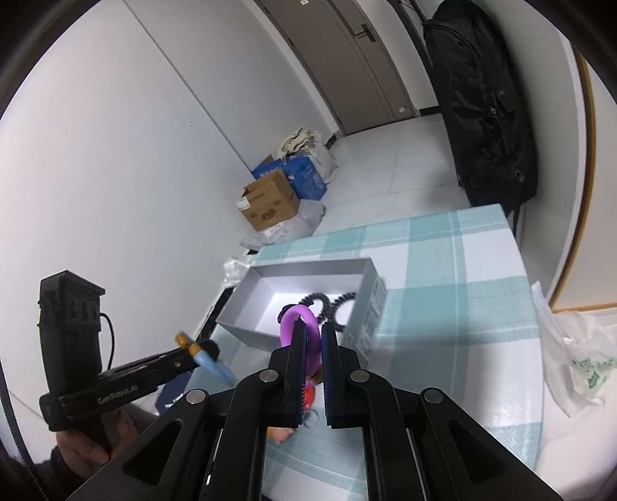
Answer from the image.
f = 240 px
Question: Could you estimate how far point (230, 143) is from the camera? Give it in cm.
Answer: Its depth is about 122.9 centimeters.

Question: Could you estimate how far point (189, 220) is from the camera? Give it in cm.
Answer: Its depth is about 102.7 centimeters.

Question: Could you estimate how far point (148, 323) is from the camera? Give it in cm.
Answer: Its depth is about 82.6 centimeters.

